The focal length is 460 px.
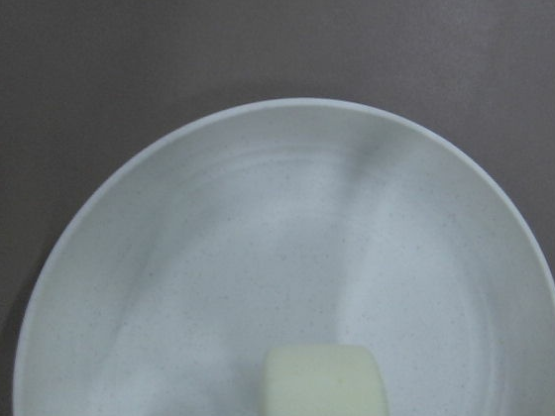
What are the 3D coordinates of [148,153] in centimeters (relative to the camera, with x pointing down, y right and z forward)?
(-2.0, -4.6, 16.6)

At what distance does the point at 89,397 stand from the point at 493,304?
0.164m

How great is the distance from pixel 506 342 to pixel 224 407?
4.70 inches

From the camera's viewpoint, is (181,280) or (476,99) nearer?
(181,280)

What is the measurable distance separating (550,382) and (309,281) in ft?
0.345

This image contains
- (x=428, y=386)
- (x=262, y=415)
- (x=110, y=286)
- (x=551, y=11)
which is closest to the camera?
(x=262, y=415)

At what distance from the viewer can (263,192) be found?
19.0 cm

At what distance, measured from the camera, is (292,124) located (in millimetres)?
177

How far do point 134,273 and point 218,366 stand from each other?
50 mm

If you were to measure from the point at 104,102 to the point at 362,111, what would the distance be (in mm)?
103

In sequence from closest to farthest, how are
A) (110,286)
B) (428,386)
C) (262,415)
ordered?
(262,415) → (110,286) → (428,386)

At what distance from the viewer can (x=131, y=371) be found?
0.585ft

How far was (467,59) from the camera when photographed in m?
0.214

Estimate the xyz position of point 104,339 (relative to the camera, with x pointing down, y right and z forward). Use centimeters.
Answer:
(4.9, -6.5, 17.4)

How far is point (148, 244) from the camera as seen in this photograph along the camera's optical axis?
0.179m

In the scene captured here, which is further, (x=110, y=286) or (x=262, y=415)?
(x=110, y=286)

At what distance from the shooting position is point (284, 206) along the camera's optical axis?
0.630ft

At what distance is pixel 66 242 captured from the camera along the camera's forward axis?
15.8 centimetres

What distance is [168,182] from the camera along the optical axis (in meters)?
0.174

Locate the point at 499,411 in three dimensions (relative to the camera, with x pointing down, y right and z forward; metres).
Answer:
(0.085, 0.093, 0.190)

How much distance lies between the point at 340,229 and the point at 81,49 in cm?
13.0

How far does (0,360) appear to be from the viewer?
0.571ft

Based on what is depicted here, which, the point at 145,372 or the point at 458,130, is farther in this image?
the point at 458,130
